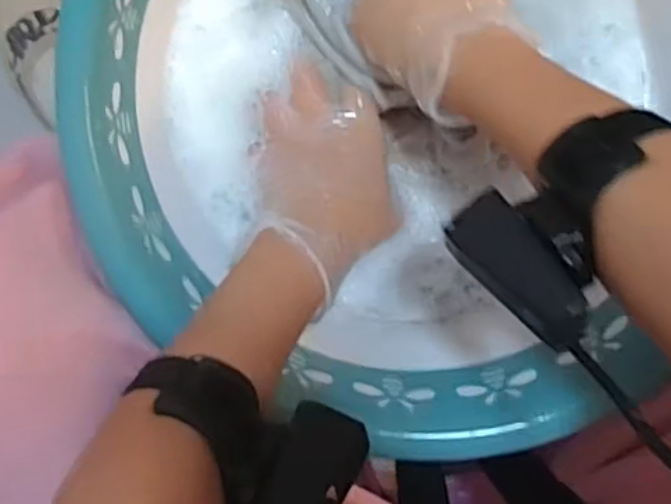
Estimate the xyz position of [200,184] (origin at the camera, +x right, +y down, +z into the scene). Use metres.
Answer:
(-0.086, -0.043, 0.484)

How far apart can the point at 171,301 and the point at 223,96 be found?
133 mm

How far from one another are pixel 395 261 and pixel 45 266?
0.694 feet

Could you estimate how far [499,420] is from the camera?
43.0 cm

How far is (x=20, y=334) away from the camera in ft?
1.128

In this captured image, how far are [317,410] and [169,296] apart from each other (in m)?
0.115

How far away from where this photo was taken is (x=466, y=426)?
0.427m

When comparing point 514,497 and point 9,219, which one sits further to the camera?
point 514,497

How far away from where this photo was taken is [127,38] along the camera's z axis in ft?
1.346

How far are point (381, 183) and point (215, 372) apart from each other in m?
0.173

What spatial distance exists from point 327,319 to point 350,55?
0.530 feet

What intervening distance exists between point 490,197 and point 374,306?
155mm

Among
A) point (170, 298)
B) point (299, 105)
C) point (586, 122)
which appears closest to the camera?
point (586, 122)

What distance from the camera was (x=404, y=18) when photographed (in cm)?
40.2

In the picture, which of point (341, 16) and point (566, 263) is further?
point (341, 16)

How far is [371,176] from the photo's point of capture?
46.6 cm

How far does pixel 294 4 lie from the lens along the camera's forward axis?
0.453 m

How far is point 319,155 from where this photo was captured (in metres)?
0.467

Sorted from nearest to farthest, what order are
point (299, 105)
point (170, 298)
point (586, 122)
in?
1. point (586, 122)
2. point (170, 298)
3. point (299, 105)

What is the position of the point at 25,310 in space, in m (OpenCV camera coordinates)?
(-0.139, 0.026, 0.347)

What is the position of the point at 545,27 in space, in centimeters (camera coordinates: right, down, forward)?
(12.2, -13.2, 45.6)

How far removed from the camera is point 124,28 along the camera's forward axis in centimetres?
40.5
